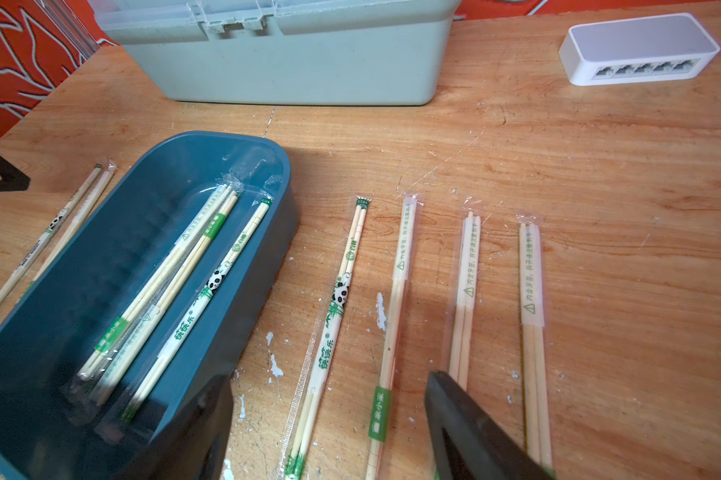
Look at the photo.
Does pointing the jaws straight at the shallow dark blue plastic tray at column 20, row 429 require an upward or a downward shift in the gripper camera image?
Down

How far off is the shallow dark blue plastic tray from whoever took this picture? Give it in cm. Say it as you would aloud.
Seventeen centimetres

How far to the left or right of where the gripper is pointing is the shallow dark blue plastic tray? Give it in cm. Say it as you would aloud.
Left twenty centimetres

